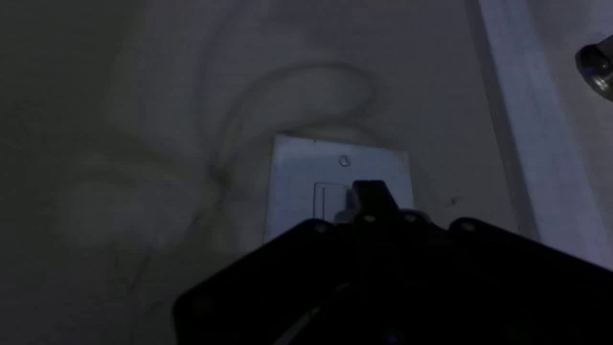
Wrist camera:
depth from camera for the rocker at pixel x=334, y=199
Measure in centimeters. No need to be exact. 19 cm
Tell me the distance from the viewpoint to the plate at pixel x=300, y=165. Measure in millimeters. 196 mm
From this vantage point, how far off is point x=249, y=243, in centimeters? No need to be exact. 18 cm
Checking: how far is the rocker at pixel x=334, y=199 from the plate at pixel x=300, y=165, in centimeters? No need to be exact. 3 cm
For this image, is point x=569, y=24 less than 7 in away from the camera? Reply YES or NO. NO
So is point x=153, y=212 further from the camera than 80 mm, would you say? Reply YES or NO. YES
